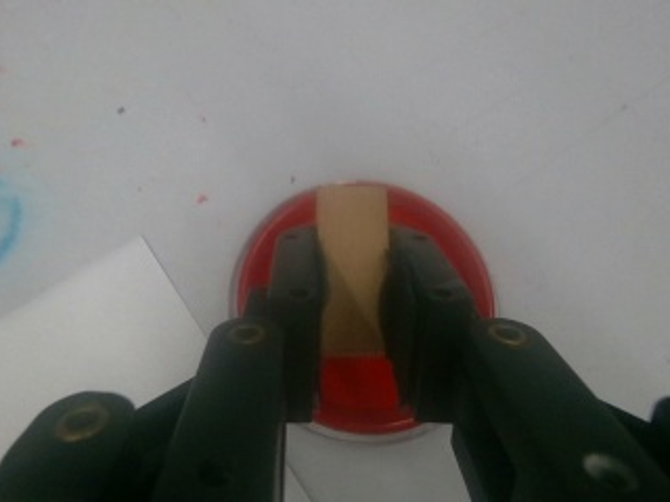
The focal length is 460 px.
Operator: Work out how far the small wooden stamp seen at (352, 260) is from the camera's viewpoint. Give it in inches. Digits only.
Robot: 3.8
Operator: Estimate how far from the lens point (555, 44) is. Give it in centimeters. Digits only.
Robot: 19.9
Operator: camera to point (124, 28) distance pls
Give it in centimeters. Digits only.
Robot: 18.1
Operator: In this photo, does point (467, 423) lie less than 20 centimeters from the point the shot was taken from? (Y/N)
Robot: Y
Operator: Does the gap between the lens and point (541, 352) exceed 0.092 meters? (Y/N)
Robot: N
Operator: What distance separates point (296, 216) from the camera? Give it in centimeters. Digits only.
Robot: 14.1
